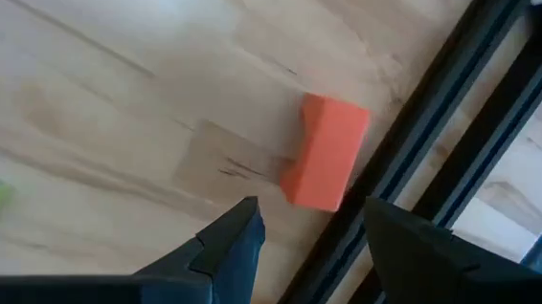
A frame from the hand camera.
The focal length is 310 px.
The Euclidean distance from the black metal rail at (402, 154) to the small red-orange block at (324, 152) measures 0.060 m.
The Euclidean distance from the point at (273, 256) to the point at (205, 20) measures 0.154 m.
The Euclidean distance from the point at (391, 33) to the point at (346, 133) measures 0.072 m.
